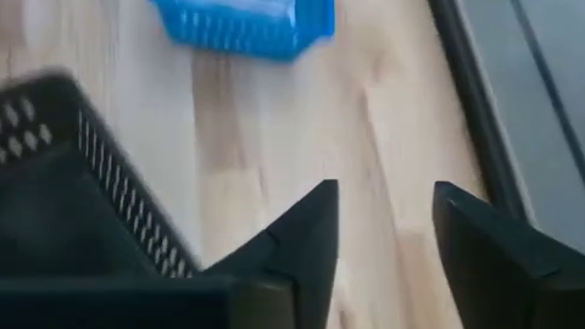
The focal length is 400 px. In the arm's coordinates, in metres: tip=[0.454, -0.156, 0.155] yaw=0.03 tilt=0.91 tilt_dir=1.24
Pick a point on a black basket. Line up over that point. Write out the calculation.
Black basket: pixel (62, 218)
Going straight down, the gripper lands at: (259, 267)
Error right in the picture ~ -0.109 m
Error up in the picture ~ 0.018 m
Picture right, in the arm's axes = (cos(yaw), sin(yaw)) = (cos(0.03), sin(0.03)) = (1.000, 0.030)
Picture up, in the arm's axes = (-sin(yaw), cos(yaw)) = (-0.030, 1.000)
Move = error right * picture right + error up * picture up = -0.109 * (1.000, 0.030) + 0.018 * (-0.030, 1.000) = (-0.110, 0.015) m
New position = tip + move = (0.454, -0.156) + (-0.110, 0.015) = (0.344, -0.141) m
Length of the move = sqrt((-0.110)**2 + 0.015**2) = 0.111 m
Lined up before moving (within 0.02 m)? 0.111 >= 0.02, so no
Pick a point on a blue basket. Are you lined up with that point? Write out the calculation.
Blue basket: pixel (211, 27)
Going straight down, the gripper lands at: (259, 267)
Error right in the picture ~ -0.054 m
Error up in the picture ~ 0.139 m
Picture right, in the arm's axes = (cos(yaw), sin(yaw)) = (cos(0.03), sin(0.03)) = (1.000, 0.030)
Picture up, in the arm's axes = (-sin(yaw), cos(yaw)) = (-0.030, 1.000)
Move = error right * picture right + error up * picture up = -0.054 * (1.000, 0.030) + 0.139 * (-0.030, 1.000) = (-0.058, 0.137) m
New position = tip + move = (0.454, -0.156) + (-0.058, 0.137) = (0.396, -0.019) m
Length of the move = sqrt((-0.058)**2 + 0.137**2) = 0.149 m
Lined up (within 0.02 m)? 0.149 >= 0.02, so no
